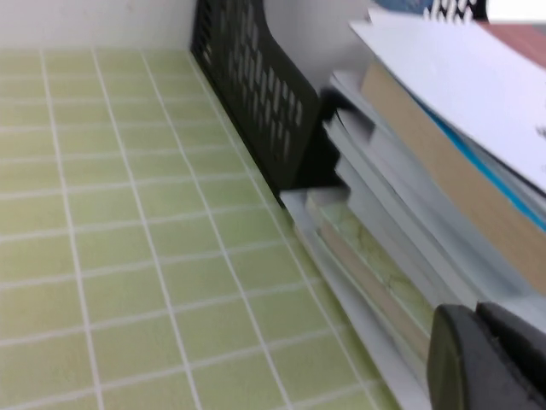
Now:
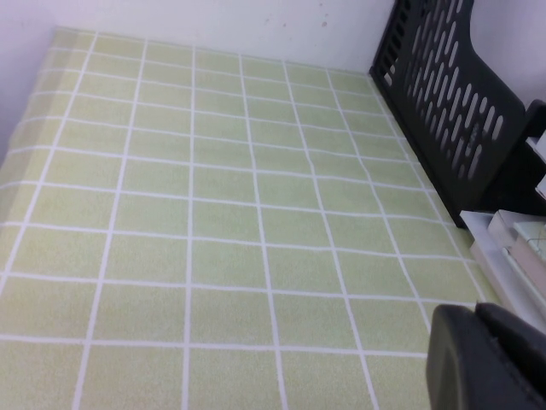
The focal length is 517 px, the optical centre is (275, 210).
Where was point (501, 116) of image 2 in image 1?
[299, 102]
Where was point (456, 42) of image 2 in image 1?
[255, 25]
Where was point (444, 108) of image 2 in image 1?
[256, 92]
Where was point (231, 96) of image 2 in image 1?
[33, 103]
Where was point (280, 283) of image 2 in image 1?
[98, 314]
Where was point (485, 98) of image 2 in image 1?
[285, 83]
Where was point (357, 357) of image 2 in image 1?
[184, 373]
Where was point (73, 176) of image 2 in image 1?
out of view
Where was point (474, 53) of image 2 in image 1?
[271, 37]
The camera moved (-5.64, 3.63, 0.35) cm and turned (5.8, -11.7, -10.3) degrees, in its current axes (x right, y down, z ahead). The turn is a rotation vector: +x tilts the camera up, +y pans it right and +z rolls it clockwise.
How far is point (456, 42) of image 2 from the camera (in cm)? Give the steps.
In image 1: (255, 25)
Lens distortion: small
Corrected for the turn = (255, 25) rotated by (-5.8, 11.7, 10.3) degrees = (389, 88)
Disparity in x = 389 - 456 = -67 px
Pixels from centre = 389 - 275 = 114 px
Depth = (focal length * move right - pixels from centre * move ahead) / disparity = (517 * (-5.64) - 114 * 0.35) / (-67) = (-2915.88 - 39.9) / (-67) = -2955.78 / (-67) = 44.1 cm
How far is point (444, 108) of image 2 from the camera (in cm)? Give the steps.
In image 1: (256, 92)
Lens distortion: small
Corrected for the turn = (256, 92) rotated by (-5.8, 11.7, 10.3) degrees = (378, 152)
Disparity in x = 378 - 444 = -66 px
Pixels from centre = 378 - 275 = 103 px
Depth = (focal length * move right - pixels from centre * move ahead) / disparity = (517 * (-5.64) - 103 * 0.35) / (-66) = (-2915.88 - 36.05) / (-66) = -2951.93 / (-66) = 44.7 cm
